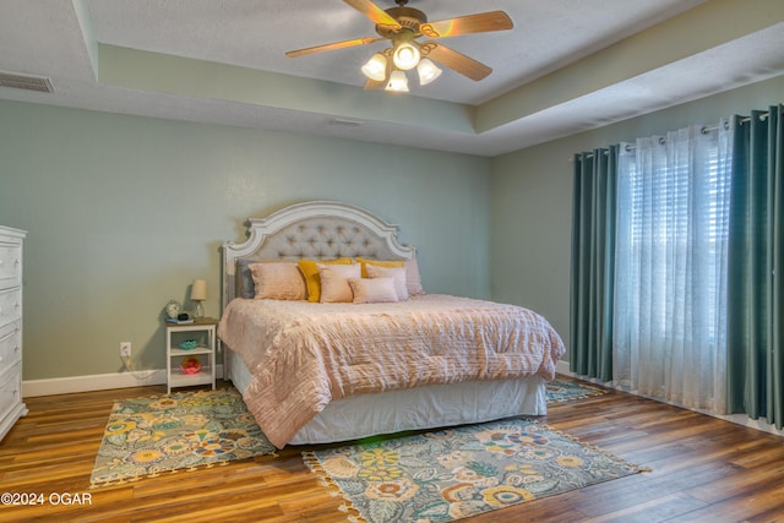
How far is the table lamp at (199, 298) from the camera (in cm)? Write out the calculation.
Endpoints: (199, 279), (197, 318)
True span ~ 32.1 cm
Apparent span = sqrt((199 - 197)**2 + (318 - 279)**2) = 39 px
Focal length ~ 490 px
Distance = focal length * true span / apparent span = 490 * 32.1 / 39 = 403.3 cm
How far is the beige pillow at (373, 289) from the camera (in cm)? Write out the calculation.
Endpoints: (351, 291), (396, 290)
True span ~ 34.7 cm
Apparent span = sqrt((396 - 351)**2 + (291 - 290)**2) = 45 px
Distance = focal length * true span / apparent span = 490 * 34.7 / 45 = 377.8 cm
